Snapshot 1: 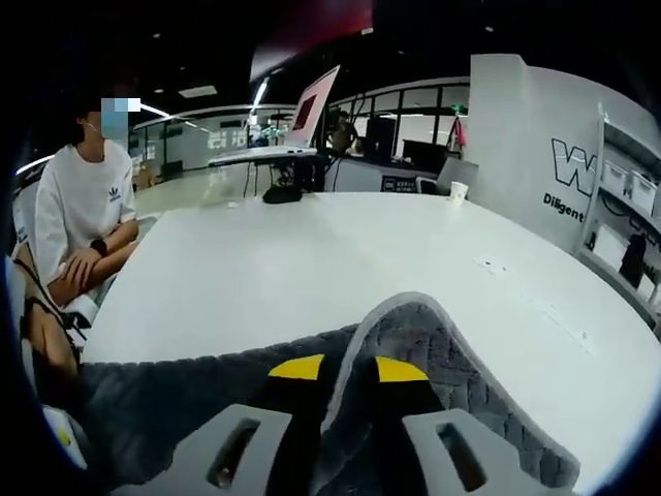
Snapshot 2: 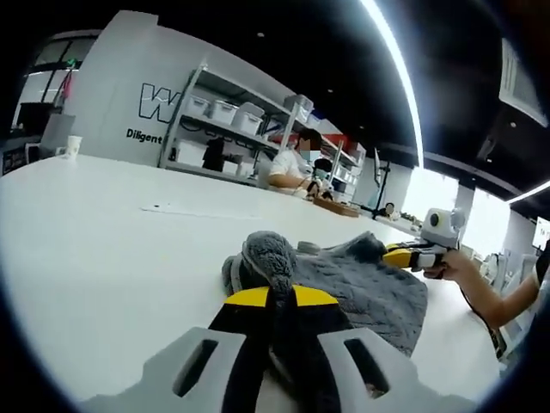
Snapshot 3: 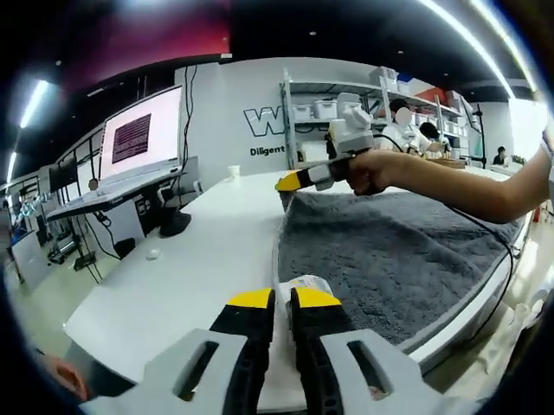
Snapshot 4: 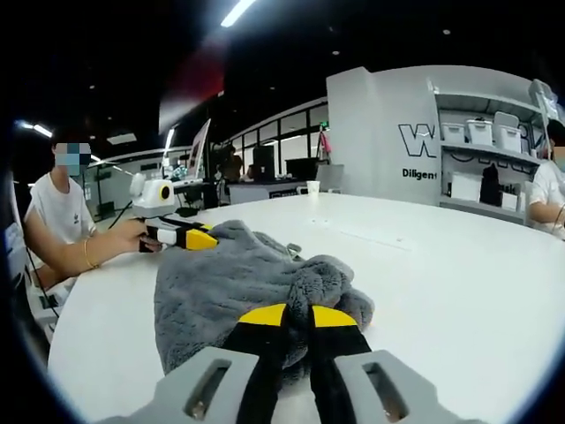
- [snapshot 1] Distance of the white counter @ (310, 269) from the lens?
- 0.3m.
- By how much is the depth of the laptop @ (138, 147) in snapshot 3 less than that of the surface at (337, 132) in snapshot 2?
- 4.1m.
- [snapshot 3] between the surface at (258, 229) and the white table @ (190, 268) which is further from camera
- The surface at (258, 229).
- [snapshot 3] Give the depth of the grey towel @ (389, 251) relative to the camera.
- 0.2m.
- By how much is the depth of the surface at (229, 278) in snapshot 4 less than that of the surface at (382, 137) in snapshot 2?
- 3.9m.
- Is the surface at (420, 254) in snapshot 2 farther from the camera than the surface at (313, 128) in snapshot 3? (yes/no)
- No.
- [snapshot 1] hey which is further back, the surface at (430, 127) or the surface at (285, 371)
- The surface at (430, 127).
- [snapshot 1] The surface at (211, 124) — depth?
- 4.1m.
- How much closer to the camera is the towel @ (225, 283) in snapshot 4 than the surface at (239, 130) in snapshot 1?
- 4.4m.
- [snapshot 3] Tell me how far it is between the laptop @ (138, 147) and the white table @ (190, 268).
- 0.4m.
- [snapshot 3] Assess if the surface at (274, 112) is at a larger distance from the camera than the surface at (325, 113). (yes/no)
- Yes.
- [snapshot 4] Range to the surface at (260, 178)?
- 3.0m.
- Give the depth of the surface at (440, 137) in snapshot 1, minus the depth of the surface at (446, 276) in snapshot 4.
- 2.9m.
